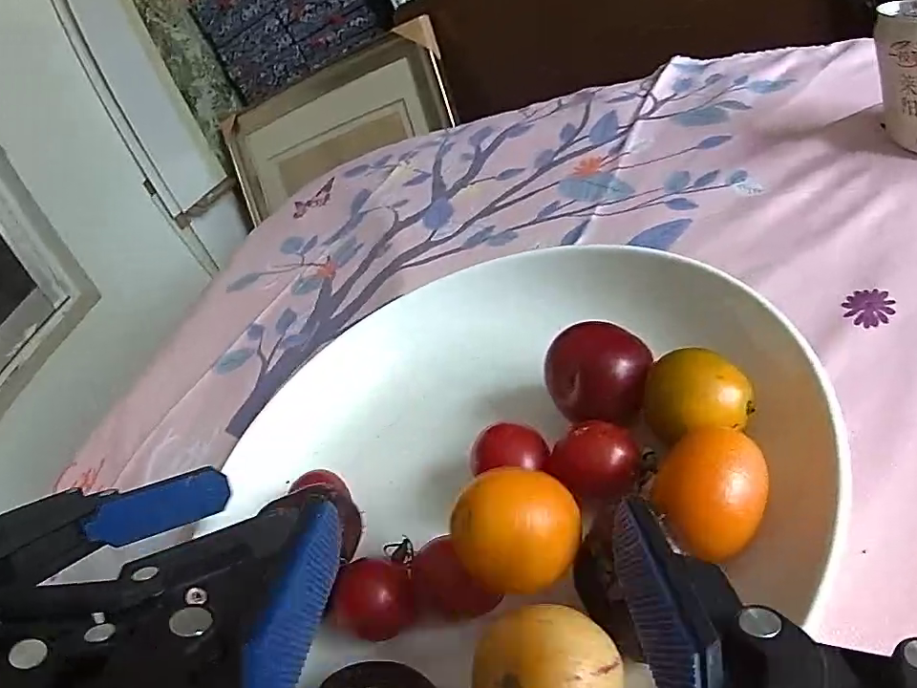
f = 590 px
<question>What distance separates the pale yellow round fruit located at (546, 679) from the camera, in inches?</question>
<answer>5.0 inches</answer>
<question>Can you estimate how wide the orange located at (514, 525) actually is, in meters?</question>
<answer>0.040 meters</answer>
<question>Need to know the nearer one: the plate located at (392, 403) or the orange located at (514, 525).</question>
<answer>The orange</answer>
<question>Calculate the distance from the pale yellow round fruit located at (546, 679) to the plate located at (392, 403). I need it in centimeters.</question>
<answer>18.0 centimeters</answer>
